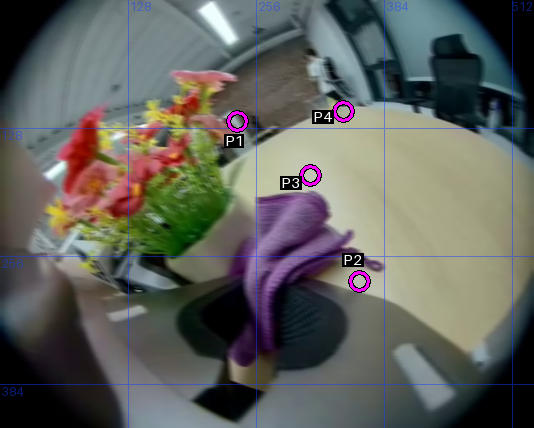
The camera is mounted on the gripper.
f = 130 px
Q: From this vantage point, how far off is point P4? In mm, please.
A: 436 millimetres
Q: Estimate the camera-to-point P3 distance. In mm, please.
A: 237 millimetres
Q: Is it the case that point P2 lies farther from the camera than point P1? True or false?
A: false
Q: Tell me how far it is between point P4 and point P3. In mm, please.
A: 525 millimetres
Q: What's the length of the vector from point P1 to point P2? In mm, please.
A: 3537 millimetres
